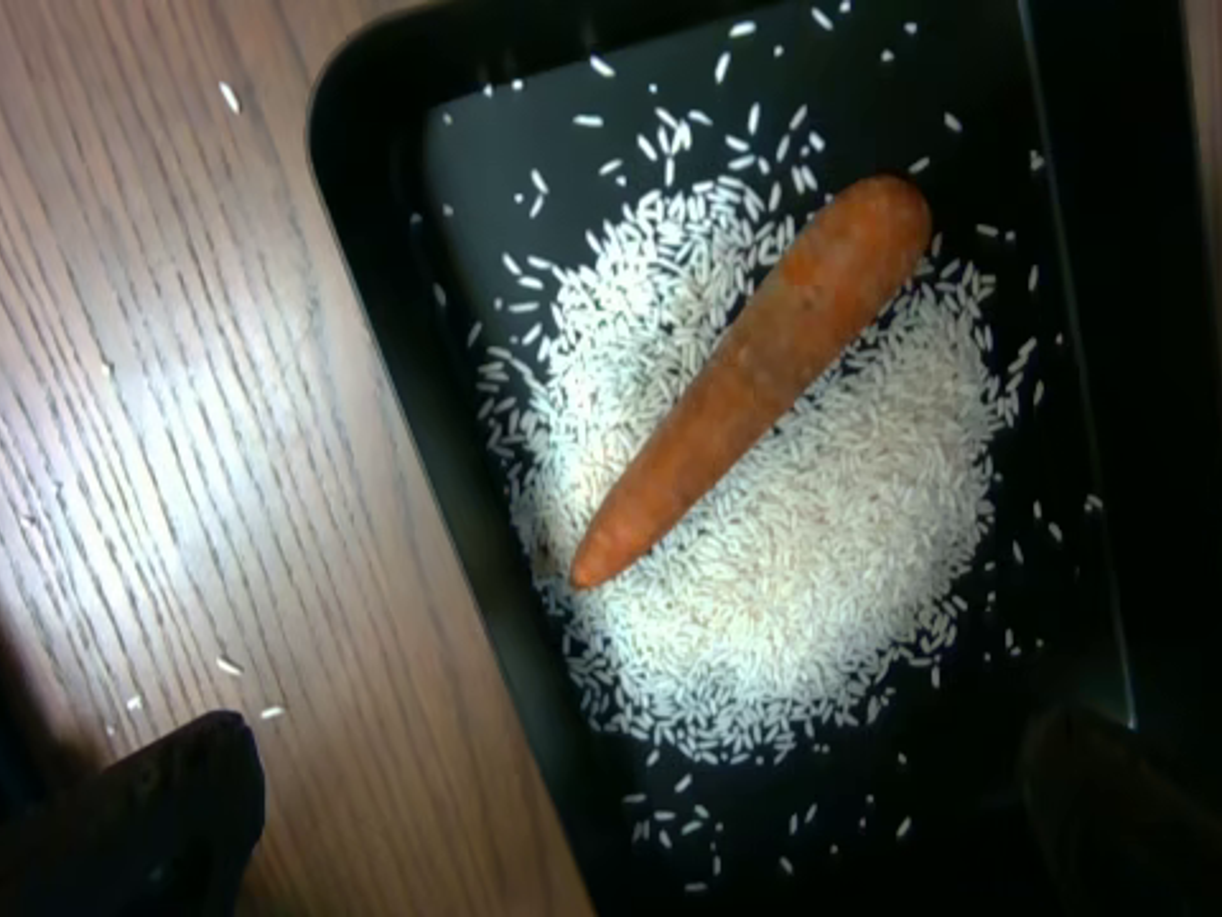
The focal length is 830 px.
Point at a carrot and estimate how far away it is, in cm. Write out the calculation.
Position in the image: (843, 268)
Edge pixels: (571, 575), (914, 189)
Apparent size = sqrt((914 - 571)^2 + (575 - 189)^2) = 516 px
True size: about 12.8 cm
Distance = focal length * true size / apparent size = 830 * 12.8 / 516 = 20.6 cm
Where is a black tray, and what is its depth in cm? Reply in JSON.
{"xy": [1126, 594], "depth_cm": 25.2}
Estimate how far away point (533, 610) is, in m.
0.232
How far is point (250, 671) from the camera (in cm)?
23.4
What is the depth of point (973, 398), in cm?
23.3
